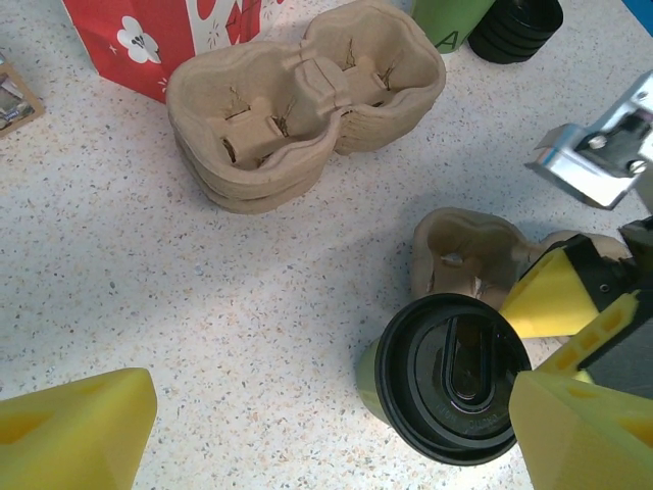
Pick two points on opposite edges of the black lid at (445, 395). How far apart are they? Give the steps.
Actual size ≈ 8.5 cm
Endpoints: (433, 459), (466, 297)
Size in the image = √((466 − 433)² + (459 − 297)²) = 165 px
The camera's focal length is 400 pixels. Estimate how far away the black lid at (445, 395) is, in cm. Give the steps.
Depth = focal length × actual size / size in the image = 400 × 8.5 / 165 = 20.6 cm
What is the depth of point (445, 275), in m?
0.330
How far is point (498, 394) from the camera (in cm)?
20.2
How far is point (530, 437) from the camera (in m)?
0.085
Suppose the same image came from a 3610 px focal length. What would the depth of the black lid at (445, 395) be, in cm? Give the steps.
Depth = focal length × actual size / size in the image = 3610 × 8.5 / 165 = 186.0 cm
